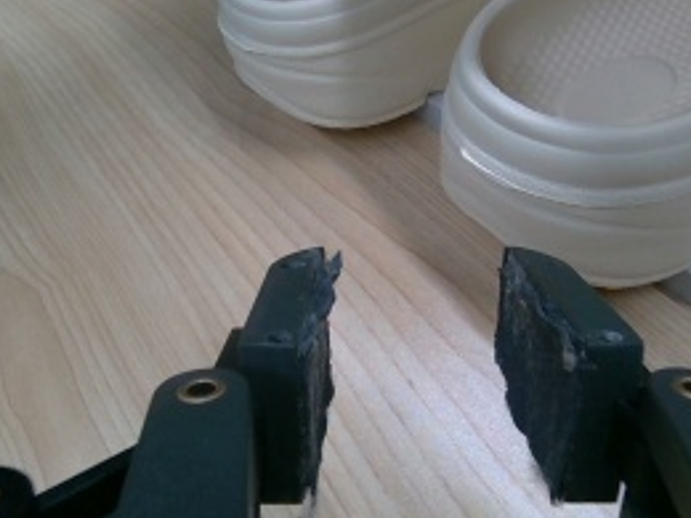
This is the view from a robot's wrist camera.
1. Please verify whether the lens is less than 100 millimetres from the spot at <190, 203>. (Y/N)
N
2. Estimate how far from the lens the spot at <437, 3> is. Give it in mm. Spell it out.
one hundred ninety-two millimetres
3. From where this photo was taken, how far away is the spot at <485, 330> in mm? Spell it out.
one hundred seventy-six millimetres
